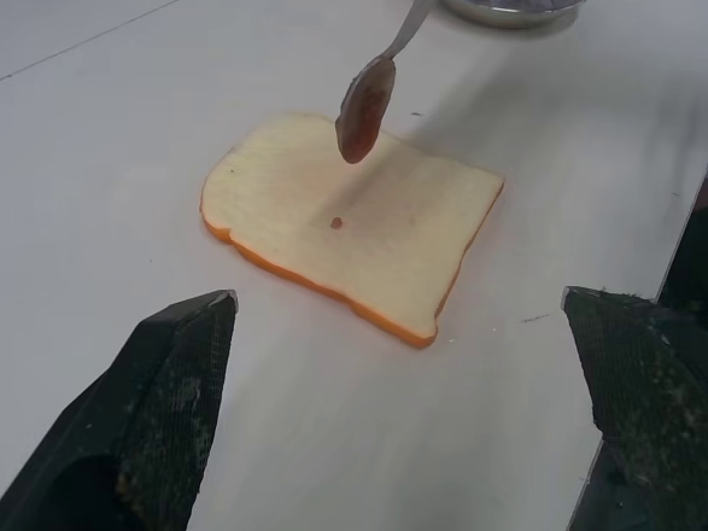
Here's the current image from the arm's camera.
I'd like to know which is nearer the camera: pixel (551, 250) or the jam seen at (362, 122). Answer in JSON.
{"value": "jam seen at (362, 122)"}
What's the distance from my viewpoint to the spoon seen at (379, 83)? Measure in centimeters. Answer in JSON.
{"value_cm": 17.5}
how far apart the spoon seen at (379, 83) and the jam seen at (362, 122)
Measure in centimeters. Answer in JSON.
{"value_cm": 1.7}
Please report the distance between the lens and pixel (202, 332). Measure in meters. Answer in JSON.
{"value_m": 0.082}
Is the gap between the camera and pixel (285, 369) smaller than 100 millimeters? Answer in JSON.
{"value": false}
